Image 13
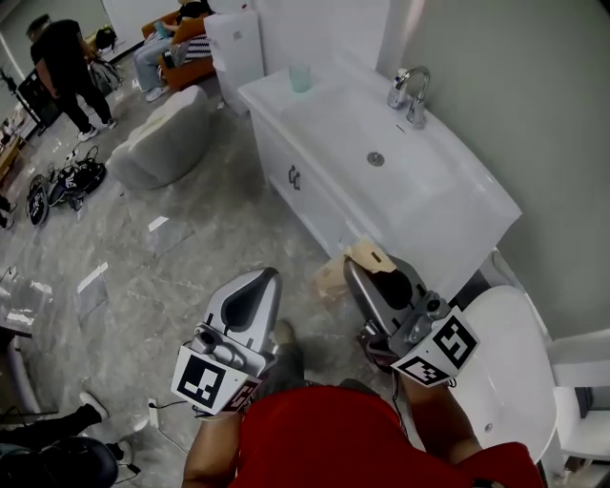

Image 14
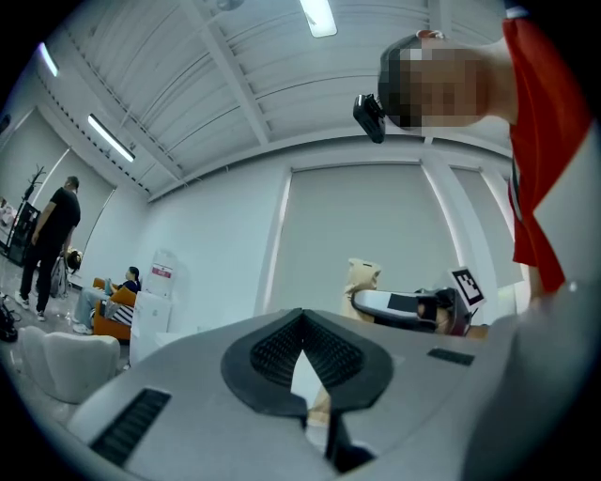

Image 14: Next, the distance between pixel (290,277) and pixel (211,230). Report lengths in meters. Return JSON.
{"result_m": 1.01}

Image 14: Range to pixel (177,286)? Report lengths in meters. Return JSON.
{"result_m": 1.20}

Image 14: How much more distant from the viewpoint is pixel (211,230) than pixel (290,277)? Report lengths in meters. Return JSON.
{"result_m": 0.28}

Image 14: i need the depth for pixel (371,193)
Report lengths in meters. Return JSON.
{"result_m": 1.27}

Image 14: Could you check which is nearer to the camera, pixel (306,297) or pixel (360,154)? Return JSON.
{"result": "pixel (306,297)"}

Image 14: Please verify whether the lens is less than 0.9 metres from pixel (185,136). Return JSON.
{"result": false}

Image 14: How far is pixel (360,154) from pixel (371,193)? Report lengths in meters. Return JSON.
{"result_m": 0.53}

